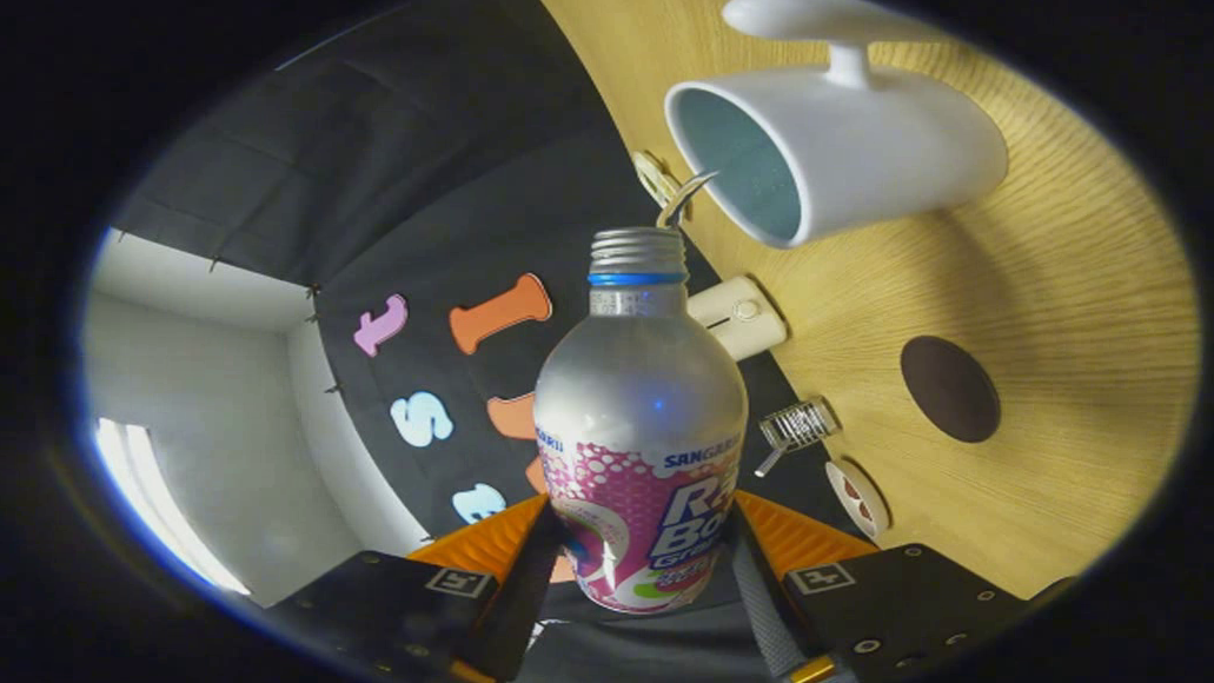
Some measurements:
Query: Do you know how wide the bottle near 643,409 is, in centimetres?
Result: 5.8 centimetres
